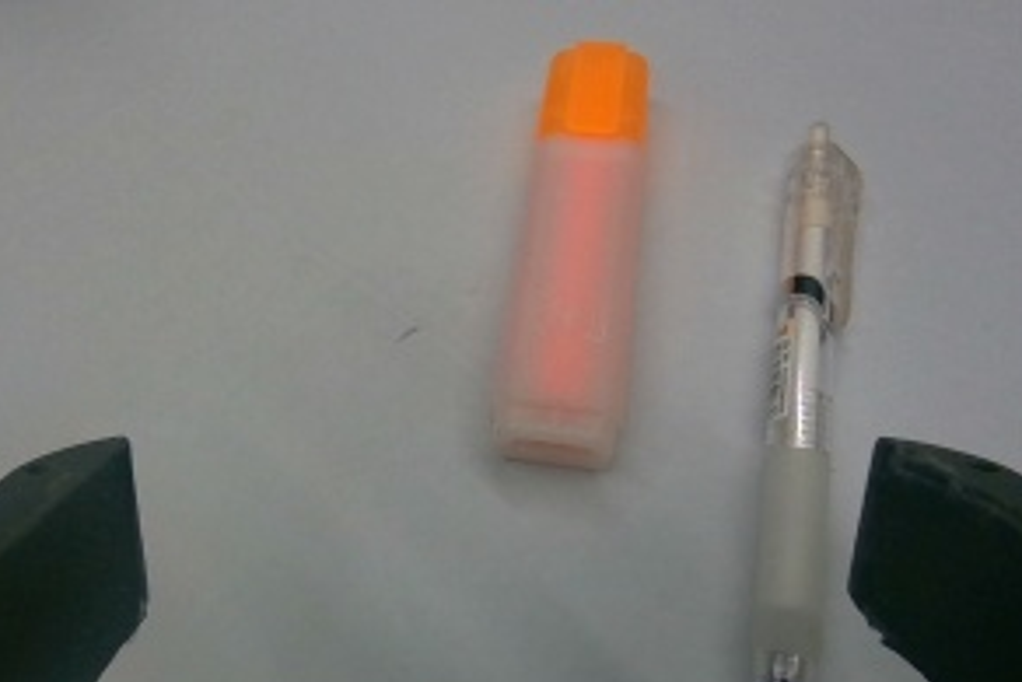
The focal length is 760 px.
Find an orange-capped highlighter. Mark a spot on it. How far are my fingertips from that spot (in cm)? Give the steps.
Where the fingertips would meet: pixel (489, 462), depth ≈ 11.2 cm
Orange-capped highlighter: pixel (579, 264), depth ≈ 15.8 cm
Forward = object depth - fingertip depth = 15.8 - 11.2 = 4.6 cm
Right of the fingertips ≈ 2.2 cm
Down from the fingertips ≈ -3.9 cm
Total distance = sqrt(forward^2 + right^2 + down^2) = sqrt(4.6^2 + 2.2^2 + (-3.9)^2) = 6.4 cm
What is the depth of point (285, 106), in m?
0.215
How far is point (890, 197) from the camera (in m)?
0.181
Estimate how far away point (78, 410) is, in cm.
16.7
